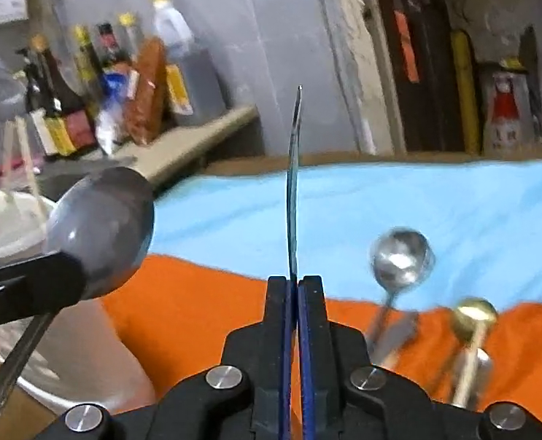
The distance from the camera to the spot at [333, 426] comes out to 7.4 centimeters.
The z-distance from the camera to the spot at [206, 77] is 78.7 centimeters.
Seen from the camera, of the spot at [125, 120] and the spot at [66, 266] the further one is the spot at [125, 120].
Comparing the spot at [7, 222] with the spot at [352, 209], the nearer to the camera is the spot at [7, 222].
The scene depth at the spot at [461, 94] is 155.6 centimeters.
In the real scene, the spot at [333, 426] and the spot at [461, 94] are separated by 172.2 centimeters, point to point.
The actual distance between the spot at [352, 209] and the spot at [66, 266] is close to 26.5 centimeters.
